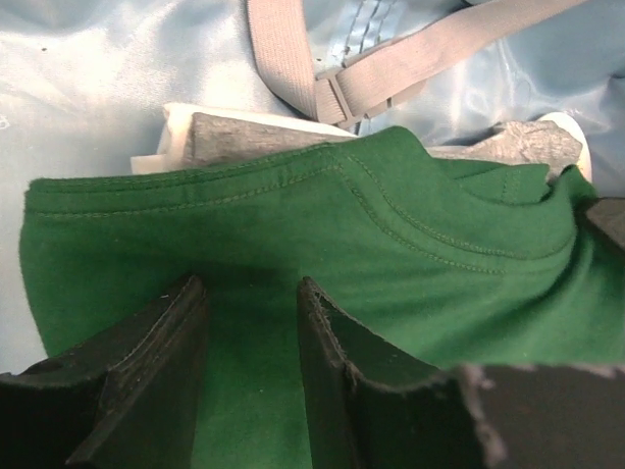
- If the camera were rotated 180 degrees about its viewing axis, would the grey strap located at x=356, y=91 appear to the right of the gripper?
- No
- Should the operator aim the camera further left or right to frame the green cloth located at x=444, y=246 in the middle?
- Right
